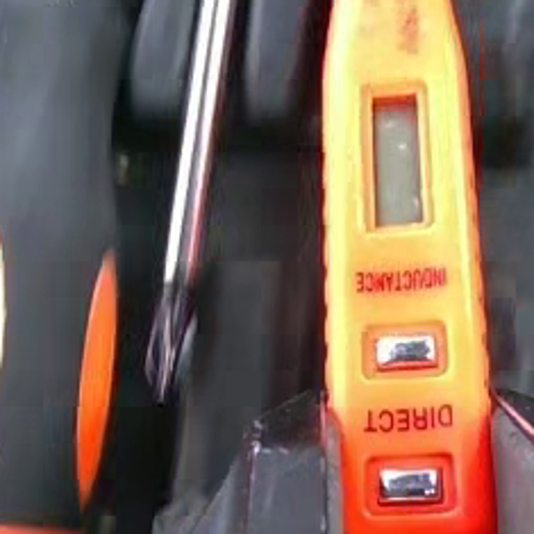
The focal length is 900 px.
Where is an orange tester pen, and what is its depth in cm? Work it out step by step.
Position in the image: (394, 212)
Edge pixels: (326, 202), (474, 197)
Apparent span = √((474 - 326)² + (202 - 197)²) = 148 px
True span ≈ 1.7 cm
Distance = focal length × true span / apparent span = 900 × 1.7 / 148 = 10.3 cm
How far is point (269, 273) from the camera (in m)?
0.117
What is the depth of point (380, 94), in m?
0.106
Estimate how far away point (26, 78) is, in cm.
11.7
